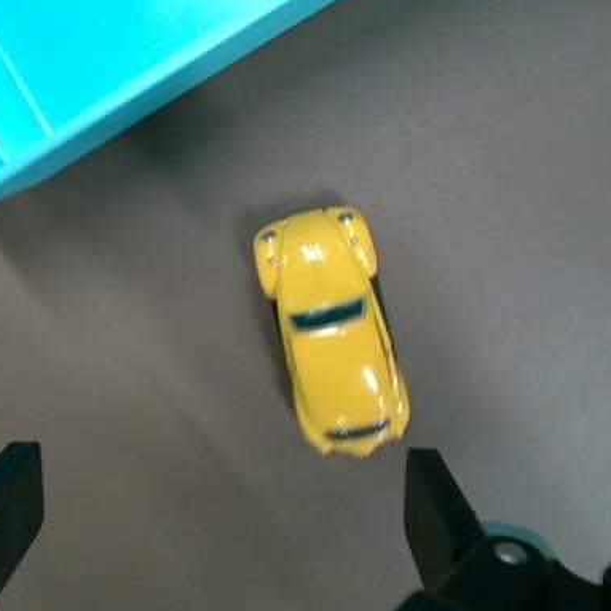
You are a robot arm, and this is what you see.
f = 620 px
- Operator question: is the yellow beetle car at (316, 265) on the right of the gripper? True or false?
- True.
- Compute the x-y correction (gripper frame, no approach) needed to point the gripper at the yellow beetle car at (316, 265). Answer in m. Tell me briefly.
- Go 0.030 metres right and 0.050 metres up.
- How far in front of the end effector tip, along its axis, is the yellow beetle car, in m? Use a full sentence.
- The along-axis distance from the fingertips to the yellow beetle car works out to 0.071 metres.
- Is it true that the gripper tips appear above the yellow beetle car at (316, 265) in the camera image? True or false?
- False.
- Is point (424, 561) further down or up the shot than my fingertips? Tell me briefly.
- In the shot, point (424, 561) appears further down.
